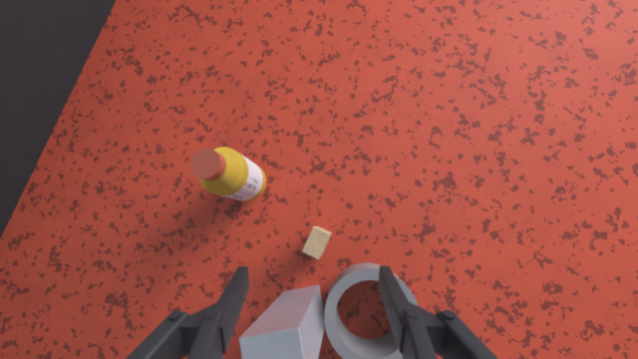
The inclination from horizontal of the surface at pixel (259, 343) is 0°.
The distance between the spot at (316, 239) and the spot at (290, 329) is 11.2 centimetres.
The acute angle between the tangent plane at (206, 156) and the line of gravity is 90°.
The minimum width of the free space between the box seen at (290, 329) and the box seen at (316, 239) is 3.6 centimetres.
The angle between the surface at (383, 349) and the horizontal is 90°.
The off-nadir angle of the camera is 11°.
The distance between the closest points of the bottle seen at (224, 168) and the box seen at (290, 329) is 12.4 centimetres.
